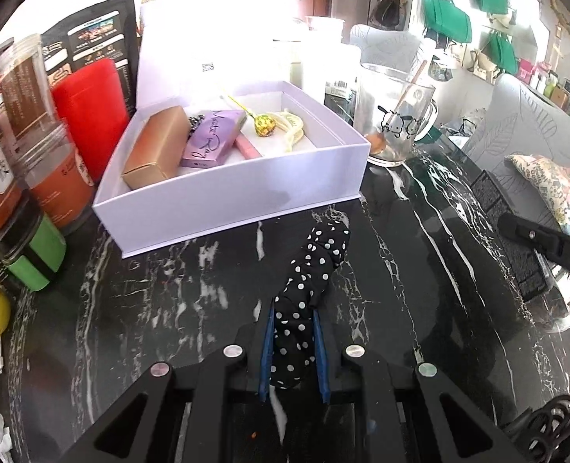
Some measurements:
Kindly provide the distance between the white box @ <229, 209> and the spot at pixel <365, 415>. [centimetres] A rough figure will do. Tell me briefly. It's about 16 cm.
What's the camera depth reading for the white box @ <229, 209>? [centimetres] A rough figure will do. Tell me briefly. Estimated at 18 cm.
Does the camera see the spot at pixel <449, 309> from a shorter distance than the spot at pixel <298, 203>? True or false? True
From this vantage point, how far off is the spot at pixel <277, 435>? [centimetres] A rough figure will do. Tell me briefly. Depth: 10 cm.
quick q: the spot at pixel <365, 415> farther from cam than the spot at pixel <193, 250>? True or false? False
